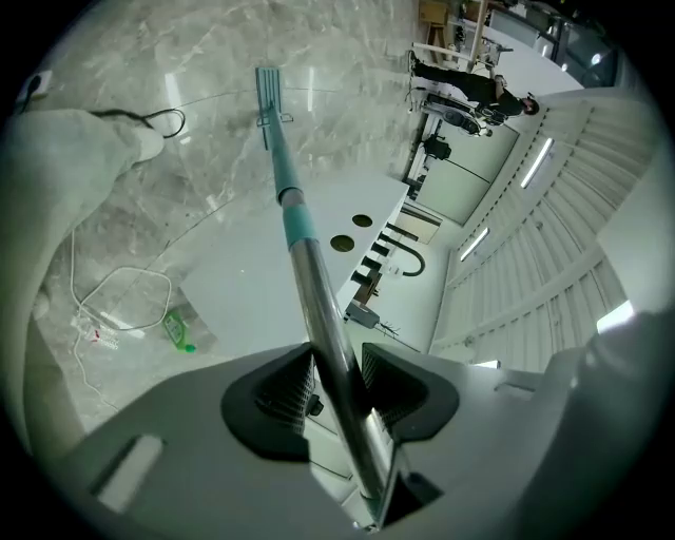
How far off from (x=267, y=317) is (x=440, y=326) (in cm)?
465.5

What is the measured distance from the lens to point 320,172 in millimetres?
1007

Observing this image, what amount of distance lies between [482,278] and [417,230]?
2.868 m

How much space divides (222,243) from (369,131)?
160.1cm

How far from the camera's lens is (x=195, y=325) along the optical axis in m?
0.664

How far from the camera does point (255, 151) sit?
0.544 m

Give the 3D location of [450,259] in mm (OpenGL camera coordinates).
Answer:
(4096, 317, -5026)

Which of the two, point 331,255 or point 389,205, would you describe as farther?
point 389,205

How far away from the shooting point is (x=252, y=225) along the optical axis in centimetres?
72.0

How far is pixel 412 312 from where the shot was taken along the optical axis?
4.029m

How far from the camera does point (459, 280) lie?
3.950m

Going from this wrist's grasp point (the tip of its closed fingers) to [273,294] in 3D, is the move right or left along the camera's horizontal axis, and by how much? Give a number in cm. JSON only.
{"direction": "left", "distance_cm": 23.3}

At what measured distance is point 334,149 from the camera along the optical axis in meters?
0.986

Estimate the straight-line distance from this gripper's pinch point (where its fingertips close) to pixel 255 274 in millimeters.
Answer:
565

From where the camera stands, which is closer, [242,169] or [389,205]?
[242,169]

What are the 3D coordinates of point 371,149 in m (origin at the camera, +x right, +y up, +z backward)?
(0.382, 1.324, -1.496)

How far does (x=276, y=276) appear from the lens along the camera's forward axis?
0.579 metres

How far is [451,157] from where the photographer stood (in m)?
3.600

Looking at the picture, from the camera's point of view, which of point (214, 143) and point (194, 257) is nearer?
point (214, 143)

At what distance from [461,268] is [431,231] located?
1.676m

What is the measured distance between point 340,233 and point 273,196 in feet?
1.390

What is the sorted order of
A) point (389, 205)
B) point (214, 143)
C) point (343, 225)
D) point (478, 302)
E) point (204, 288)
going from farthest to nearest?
1. point (478, 302)
2. point (389, 205)
3. point (343, 225)
4. point (204, 288)
5. point (214, 143)

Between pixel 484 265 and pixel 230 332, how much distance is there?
482.6 centimetres

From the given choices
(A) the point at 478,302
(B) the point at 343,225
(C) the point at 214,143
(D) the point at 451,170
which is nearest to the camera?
(C) the point at 214,143

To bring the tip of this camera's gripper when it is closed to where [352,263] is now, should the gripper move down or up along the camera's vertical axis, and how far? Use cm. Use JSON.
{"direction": "up", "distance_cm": 7.6}

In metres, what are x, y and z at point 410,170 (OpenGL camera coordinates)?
(2.384, 3.198, -4.410)

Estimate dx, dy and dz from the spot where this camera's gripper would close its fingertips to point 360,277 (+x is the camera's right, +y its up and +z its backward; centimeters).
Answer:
(8.5, 1.6, -53.0)
